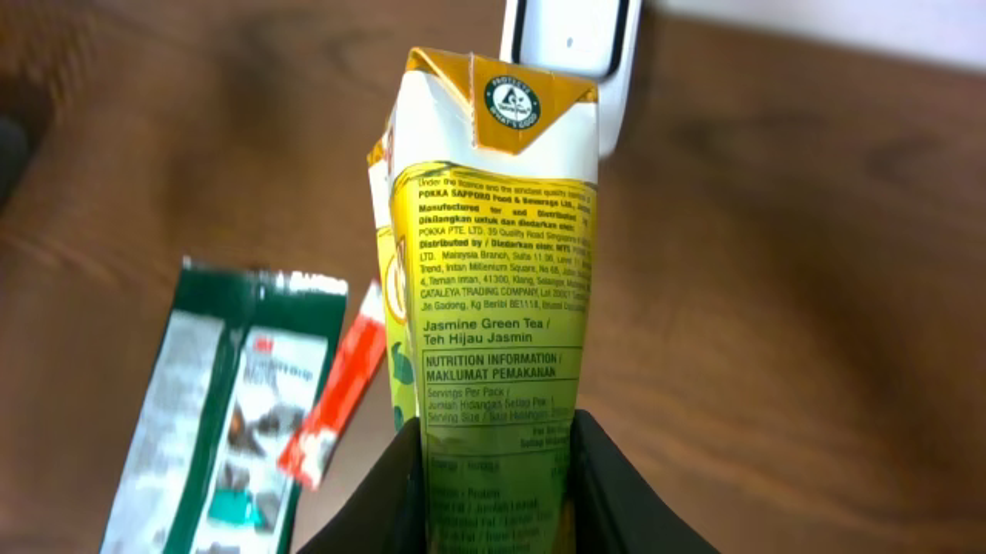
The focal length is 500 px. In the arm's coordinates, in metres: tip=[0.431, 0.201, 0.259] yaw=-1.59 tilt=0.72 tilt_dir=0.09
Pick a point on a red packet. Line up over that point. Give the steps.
Red packet: pixel (305, 454)
Going straight down, the gripper lands at: (487, 458)
Offset right in the picture ≈ -0.153 m
Offset up in the picture ≈ -0.016 m
Picture right, in the arm's axes = (cos(yaw), sin(yaw)) = (cos(-1.59), sin(-1.59)) = (-0.019, -1.000)
Picture up, in the arm's axes = (-sin(yaw), cos(yaw)) = (1.000, -0.019)
Move = offset right × picture right + offset up × picture up = -0.153 × (-0.019, -1.000) + (-0.016) × (1.000, -0.019) = (-0.013, 0.153) m
New position = tip + move = (0.431, 0.201) + (-0.013, 0.153) = (0.418, 0.354) m
Length of the move = √((-0.013)² + 0.153²) = 0.154 m
Lined up before moving (within 0.02 m)? 0.154 ≥ 0.02, so no
